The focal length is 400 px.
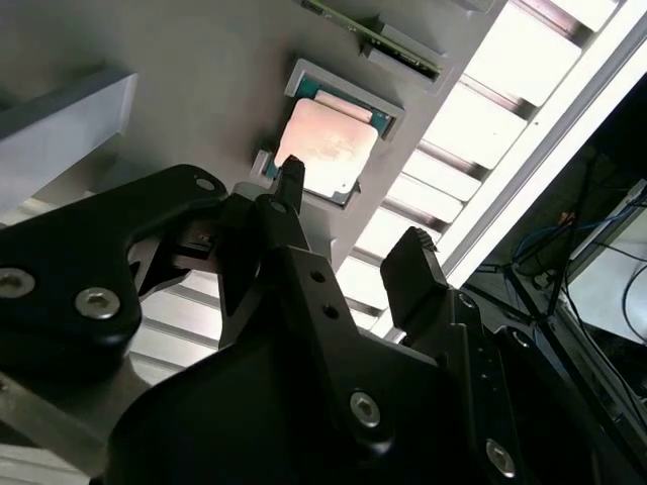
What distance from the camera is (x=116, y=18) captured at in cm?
17.9

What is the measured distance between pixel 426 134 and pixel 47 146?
0.17 metres

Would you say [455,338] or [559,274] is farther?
[559,274]

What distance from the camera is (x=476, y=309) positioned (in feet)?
0.39

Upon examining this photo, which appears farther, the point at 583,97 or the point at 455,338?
the point at 583,97

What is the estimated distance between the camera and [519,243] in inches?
49.86

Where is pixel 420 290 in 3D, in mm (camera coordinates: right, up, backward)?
(32, -16, -131)

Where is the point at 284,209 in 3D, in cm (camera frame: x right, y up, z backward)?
(-1.0, 0.9, -11.3)

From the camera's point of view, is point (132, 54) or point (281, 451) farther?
point (132, 54)

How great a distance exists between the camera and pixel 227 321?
10.2 centimetres

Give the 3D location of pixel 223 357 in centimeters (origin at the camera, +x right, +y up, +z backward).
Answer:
(-1.7, -2.0, -6.9)

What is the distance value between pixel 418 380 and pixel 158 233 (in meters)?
0.06

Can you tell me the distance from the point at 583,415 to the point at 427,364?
40mm

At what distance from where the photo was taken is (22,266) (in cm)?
6.3

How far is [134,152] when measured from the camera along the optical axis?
21.3 centimetres

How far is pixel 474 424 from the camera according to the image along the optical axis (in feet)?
0.23

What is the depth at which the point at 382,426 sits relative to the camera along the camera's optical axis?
62mm

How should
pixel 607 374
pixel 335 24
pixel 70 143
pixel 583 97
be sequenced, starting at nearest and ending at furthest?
pixel 70 143 < pixel 335 24 < pixel 583 97 < pixel 607 374

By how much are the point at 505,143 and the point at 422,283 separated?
0.13 metres

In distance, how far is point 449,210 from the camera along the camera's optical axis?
244 mm

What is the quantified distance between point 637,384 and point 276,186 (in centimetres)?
205.5

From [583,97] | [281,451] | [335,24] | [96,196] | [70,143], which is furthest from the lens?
[583,97]
